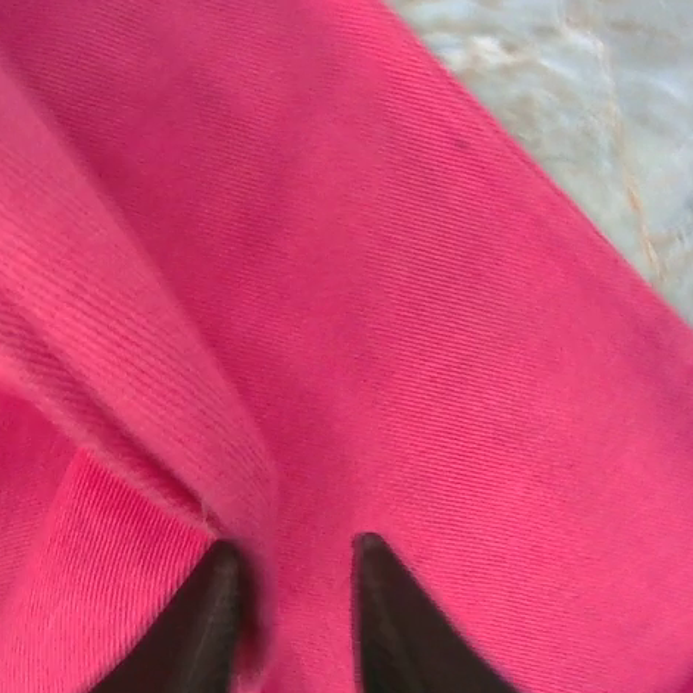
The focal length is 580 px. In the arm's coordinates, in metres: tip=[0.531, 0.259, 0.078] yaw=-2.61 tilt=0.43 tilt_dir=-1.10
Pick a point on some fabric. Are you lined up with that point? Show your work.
Fabric: at (175, 272)
Spot straight below the gripper: (286, 480)
Error right in the picture ≈ -0.029 m
Error up in the picture ≈ 0.055 m
Picture right, in the arm's axes = (cos(yaw), sin(yaw)) = (cos(-2.61), sin(-2.61)) = (-0.862, -0.507)
Picture up, in the arm's axes = (-sin(yaw), cos(yaw)) = (0.507, -0.862)
Move = error right × picture right + error up × picture up = -0.029 × (-0.862, -0.507) + 0.055 × (0.507, -0.862) = (0.053, -0.033) m
New position = tip + move = (0.531, 0.259) + (0.053, -0.033) = (0.584, 0.226) m
Distance to move = √(0.053² + (-0.033)²) = 0.062 m
Lined up (within 0.02 m)? 0.062 ≥ 0.02, so no
